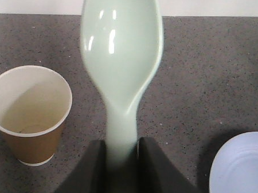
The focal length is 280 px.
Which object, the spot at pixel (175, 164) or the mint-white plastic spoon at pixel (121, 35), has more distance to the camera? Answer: the spot at pixel (175, 164)
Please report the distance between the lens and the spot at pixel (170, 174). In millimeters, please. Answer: ~89 millimeters
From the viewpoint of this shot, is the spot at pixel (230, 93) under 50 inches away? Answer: yep
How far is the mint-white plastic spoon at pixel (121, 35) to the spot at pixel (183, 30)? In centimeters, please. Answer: ~50.7 centimeters
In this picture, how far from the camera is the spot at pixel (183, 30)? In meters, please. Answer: ~0.611 meters
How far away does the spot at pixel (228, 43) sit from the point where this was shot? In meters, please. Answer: ~0.617 meters
